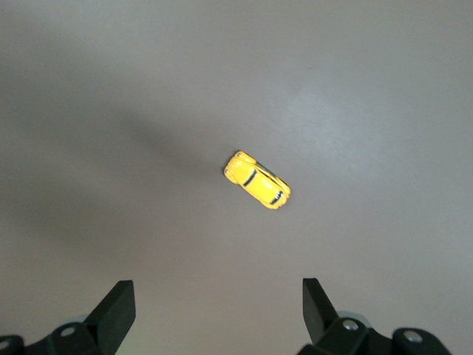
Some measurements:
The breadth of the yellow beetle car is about four centimetres.
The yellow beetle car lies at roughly forty-one centimetres from the camera.
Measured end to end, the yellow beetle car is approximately ten centimetres.
